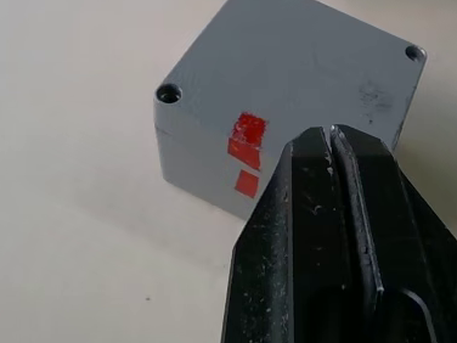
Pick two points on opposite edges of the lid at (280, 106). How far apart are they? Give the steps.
Actual size ≈ 9.0 cm
Edges: (232, 214), (326, 5)
Apparent size = √((326 − 232)² + (214 − 5)²) = 229 px
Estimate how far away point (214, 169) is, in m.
0.17
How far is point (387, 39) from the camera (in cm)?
18.3
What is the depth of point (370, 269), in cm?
6.0
